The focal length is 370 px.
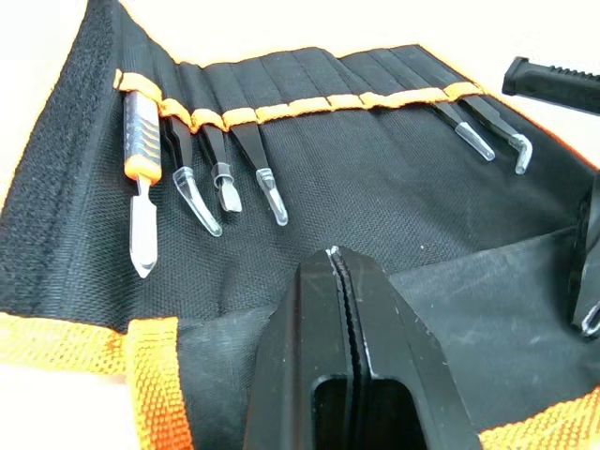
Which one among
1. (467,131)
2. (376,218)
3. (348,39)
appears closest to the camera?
(376,218)

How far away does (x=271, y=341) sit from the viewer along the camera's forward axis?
66 millimetres

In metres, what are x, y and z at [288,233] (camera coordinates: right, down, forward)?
(-0.004, 0.003, 0.115)

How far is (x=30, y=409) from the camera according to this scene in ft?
0.24

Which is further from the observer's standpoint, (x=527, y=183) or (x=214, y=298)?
(x=527, y=183)

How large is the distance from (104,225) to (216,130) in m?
0.06

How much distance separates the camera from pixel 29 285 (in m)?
0.08

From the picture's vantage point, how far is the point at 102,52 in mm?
135

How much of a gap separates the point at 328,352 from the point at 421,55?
212mm

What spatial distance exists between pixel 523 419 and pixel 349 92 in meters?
0.14

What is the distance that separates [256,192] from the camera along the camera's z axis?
12.7 cm

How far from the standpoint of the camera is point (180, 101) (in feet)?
0.48

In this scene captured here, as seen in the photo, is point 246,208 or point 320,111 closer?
point 246,208

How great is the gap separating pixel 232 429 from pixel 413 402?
0.04 meters

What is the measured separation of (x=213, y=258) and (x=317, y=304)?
48mm

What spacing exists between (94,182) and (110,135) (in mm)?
21

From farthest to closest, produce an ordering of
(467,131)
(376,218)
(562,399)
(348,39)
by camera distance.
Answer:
(348,39)
(467,131)
(376,218)
(562,399)

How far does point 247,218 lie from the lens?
11.9cm

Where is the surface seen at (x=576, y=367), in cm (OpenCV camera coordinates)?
(7.0, 3.7, 9.3)

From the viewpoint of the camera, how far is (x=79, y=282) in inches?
3.27

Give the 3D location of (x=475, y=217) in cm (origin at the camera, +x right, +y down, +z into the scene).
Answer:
(5.9, -0.2, 12.4)

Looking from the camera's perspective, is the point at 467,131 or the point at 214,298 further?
the point at 467,131

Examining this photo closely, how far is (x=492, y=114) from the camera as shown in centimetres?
16.2
